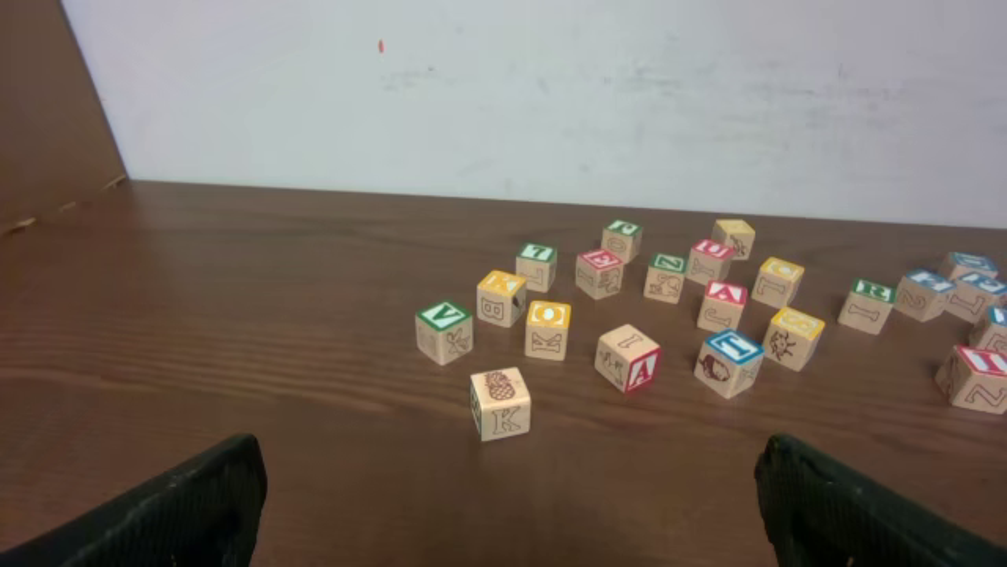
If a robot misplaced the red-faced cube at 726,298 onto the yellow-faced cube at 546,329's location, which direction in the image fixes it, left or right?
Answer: right
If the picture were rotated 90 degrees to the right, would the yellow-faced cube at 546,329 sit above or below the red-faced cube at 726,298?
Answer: above
